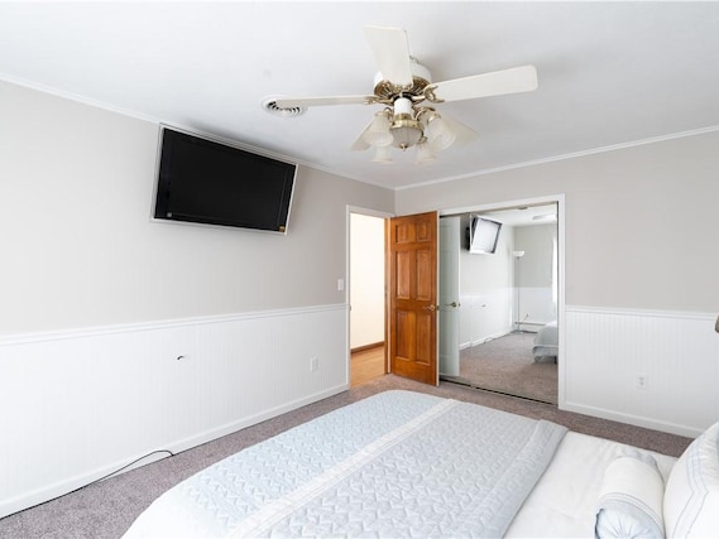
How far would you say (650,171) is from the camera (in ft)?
9.70

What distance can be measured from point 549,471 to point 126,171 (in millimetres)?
2930

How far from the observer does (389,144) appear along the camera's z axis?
6.26 feet

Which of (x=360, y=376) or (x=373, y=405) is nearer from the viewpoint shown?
(x=373, y=405)

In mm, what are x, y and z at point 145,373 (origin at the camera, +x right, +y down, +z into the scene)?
(-1458, 710, 2620)

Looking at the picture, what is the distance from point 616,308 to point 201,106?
11.7 feet

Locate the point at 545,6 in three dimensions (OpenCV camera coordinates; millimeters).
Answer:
(745, -1052, 1472)

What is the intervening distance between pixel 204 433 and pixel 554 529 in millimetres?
2575

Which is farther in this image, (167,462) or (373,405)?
(167,462)

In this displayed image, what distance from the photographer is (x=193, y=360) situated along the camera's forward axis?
2.88 meters

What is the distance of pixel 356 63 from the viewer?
1909mm

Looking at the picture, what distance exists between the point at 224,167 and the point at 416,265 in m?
2.46

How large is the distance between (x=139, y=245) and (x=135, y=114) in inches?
34.3

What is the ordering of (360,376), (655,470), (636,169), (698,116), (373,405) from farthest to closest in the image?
(360,376) > (636,169) > (698,116) > (373,405) > (655,470)

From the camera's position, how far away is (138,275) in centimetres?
260

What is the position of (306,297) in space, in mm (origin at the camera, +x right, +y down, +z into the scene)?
(-514, 273, 3691)

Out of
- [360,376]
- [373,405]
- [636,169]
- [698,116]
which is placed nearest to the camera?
[373,405]

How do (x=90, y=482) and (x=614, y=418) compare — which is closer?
(x=90, y=482)

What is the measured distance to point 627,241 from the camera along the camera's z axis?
307cm

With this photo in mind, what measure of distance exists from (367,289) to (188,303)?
356 cm

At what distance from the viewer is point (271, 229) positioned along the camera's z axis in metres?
3.24

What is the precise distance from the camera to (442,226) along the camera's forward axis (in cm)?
441

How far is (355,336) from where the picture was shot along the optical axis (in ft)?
19.3
